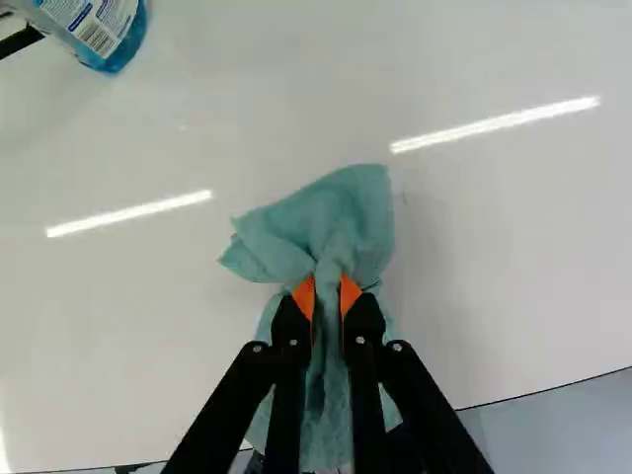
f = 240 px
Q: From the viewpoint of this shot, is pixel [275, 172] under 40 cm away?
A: Yes.
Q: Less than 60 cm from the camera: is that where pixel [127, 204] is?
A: Yes.
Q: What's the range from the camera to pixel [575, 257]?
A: 23.4 cm.
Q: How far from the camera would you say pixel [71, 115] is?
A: 30.3 cm.
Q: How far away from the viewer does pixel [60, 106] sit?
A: 30.6 cm.
